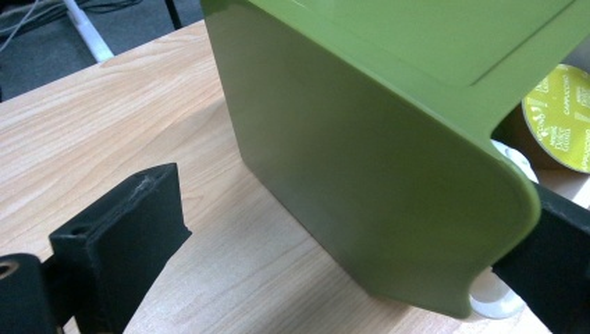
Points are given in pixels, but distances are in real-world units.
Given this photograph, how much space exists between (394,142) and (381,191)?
0.059 feet

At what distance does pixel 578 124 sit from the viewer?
133 millimetres

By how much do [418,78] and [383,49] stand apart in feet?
0.044

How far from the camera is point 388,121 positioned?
0.075m

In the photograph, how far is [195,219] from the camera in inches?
7.55

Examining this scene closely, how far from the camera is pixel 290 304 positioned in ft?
0.535

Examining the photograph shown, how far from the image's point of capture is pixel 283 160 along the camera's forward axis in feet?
0.493

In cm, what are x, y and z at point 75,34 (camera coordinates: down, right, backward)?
(-63.4, -104.3, -142.4)

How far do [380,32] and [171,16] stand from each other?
957mm

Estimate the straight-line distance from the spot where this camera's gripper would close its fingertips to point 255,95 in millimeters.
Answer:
51

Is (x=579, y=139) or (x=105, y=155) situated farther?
(x=105, y=155)

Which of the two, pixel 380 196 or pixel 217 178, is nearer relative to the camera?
pixel 380 196

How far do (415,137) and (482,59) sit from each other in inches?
1.14

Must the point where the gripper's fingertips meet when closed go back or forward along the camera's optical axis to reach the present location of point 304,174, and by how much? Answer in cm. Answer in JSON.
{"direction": "forward", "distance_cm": 2.5}

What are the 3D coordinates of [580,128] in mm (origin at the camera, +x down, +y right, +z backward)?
(-17, 127, -133)

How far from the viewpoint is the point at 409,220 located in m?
0.092

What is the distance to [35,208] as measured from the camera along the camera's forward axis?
19.9cm

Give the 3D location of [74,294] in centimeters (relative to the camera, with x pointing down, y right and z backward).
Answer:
(2.5, -4.3, -5.9)

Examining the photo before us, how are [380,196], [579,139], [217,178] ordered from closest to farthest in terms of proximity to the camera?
[380,196], [579,139], [217,178]

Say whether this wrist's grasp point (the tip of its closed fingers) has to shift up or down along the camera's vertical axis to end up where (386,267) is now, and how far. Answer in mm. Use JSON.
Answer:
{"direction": "down", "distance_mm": 34}

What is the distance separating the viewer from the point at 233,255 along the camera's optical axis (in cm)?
17.8

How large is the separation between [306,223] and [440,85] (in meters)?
0.122

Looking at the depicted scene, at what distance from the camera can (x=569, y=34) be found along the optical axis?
0.081m

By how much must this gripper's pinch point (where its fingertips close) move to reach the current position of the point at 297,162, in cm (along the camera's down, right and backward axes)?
(-1.0, -0.9, -2.4)

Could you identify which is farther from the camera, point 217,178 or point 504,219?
point 217,178

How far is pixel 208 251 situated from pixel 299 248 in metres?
0.055

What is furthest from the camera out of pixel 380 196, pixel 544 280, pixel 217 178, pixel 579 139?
pixel 217 178
